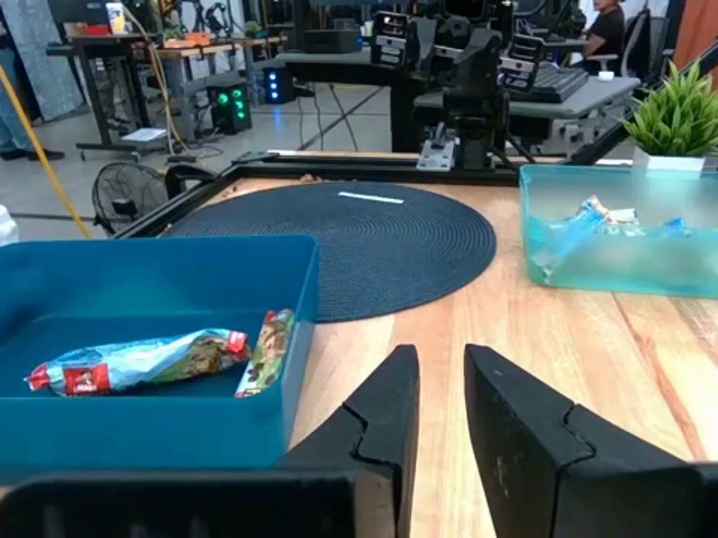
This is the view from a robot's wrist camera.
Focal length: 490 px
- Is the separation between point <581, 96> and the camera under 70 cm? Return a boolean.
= false
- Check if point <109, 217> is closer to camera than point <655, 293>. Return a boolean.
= false
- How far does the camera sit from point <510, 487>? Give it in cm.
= 7.5
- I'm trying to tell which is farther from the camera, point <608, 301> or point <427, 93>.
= point <427, 93>
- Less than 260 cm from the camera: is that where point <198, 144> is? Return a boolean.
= false
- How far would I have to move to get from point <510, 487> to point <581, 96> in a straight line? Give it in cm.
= 115.7
